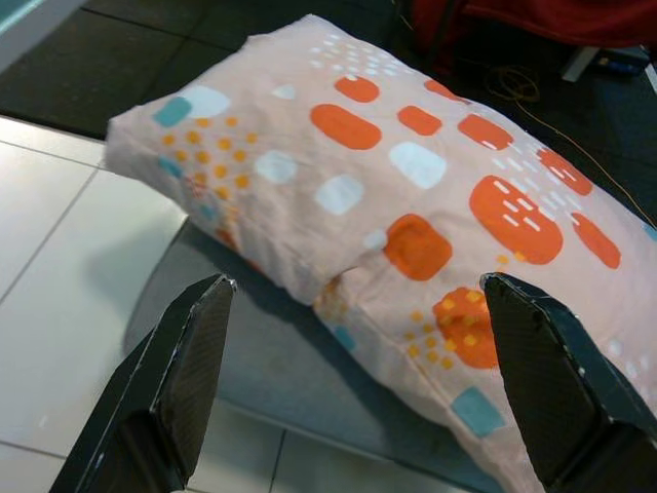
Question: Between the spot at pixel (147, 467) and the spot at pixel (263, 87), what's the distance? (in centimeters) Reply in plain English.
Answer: The direct distance between the spot at pixel (147, 467) and the spot at pixel (263, 87) works out to 46.5 centimeters.

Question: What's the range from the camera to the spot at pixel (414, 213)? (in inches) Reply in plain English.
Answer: Measured from the camera, the spot at pixel (414, 213) is 15.4 inches away.

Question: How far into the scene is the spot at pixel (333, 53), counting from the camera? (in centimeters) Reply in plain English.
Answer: From the viewpoint of this photo, the spot at pixel (333, 53) is 55.9 centimeters away.

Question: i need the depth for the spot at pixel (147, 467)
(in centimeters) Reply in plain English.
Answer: The spot at pixel (147, 467) is at a depth of 6.9 centimeters.

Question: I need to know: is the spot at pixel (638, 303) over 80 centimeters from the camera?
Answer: no

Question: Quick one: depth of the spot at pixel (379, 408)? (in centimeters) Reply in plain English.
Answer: Relative to the camera, the spot at pixel (379, 408) sits at a depth of 43.8 centimeters.

